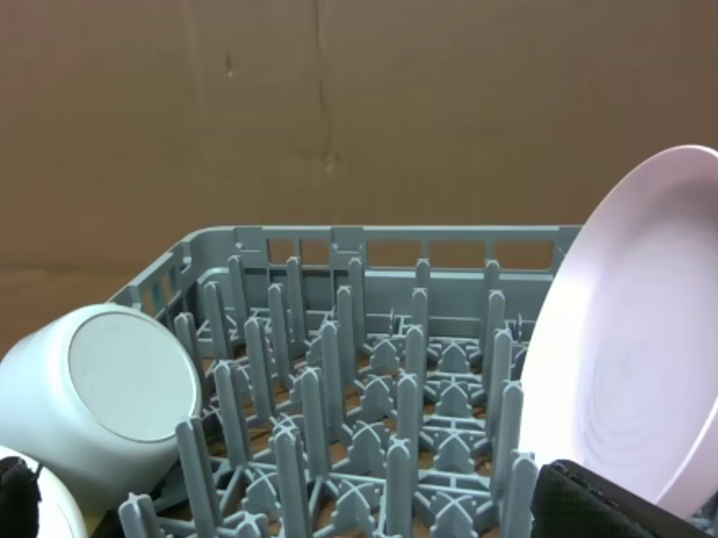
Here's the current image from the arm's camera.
[request] Is the gripper going to be short of the plate located at (658, 327) even after moving 110 mm in the direction it points?
[reply] yes
[request] Say whether the arm needs to shift left or right to align with the bowls located at (102, 393). Use a full sentence.
[reply] The lateral correction needed for the bowls located at (102, 393) is to the left.
[request] Could you work out how far sideways the hand needs to shift to line up with the plate located at (658, 327) (mm)? Use a full sentence.
[reply] In the left-right direction, the plate located at (658, 327) is displaced from the claw by 173 mm to the right.
[request] How far in front of the tool tip does the bowls located at (102, 393) sit along the gripper's pointing direction, ignoring sideways offset (mm)? Use a full sentence.
[reply] Moving straight along its axis, the tool tip reaches the level of the bowls located at (102, 393) after 153 mm.
